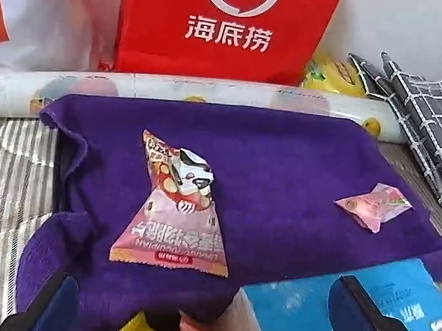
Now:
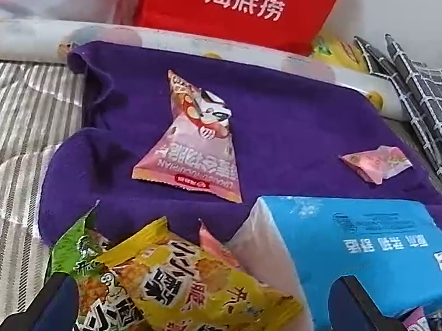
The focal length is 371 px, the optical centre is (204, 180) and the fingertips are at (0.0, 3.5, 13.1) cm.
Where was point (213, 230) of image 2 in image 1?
[196, 314]
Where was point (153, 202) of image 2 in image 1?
[130, 293]
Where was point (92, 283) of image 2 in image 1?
out of view
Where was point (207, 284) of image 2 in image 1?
out of view
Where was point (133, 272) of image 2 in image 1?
out of view
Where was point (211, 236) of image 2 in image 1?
[192, 326]
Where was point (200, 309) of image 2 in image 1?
out of view
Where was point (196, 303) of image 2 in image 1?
out of view
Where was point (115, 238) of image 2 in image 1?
out of view
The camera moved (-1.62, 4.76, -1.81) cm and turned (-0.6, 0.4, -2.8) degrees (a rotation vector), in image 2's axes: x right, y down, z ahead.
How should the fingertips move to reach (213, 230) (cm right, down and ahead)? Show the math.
Match in image 1: (196, 314)
Lens distortion: too large to triangulate
Depth by eye ≈ 22.7 cm
Right of the camera = (x − centre x) × depth / focal length = (213 − 204) × 22.7 / 371 = 0.6 cm
Down from the camera = (y − centre y) × depth / focal length = (230 − 180) × 22.7 / 371 = 3.1 cm
From the fingertips = (right, down, depth) − fingertips = (0.6, 3.1, 22.7) − (0.0, 3.5, 13.1) = (0.6, -0.4, 9.6) cm
Between the fingers? no
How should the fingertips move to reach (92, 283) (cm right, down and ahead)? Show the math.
Match in image 1: out of view, so can't triangulate
Depth by eye ≈ 15.9 cm
Right of the camera ≈ -5.1 cm
Down from the camera ≈ 4.7 cm
From the fingertips = (right, down, depth) − fingertips = (-5.1, 4.7, 15.9) − (0.0, 3.5, 13.1) = (-5.1, 1.2, 2.8) cm
Between the fingers? no
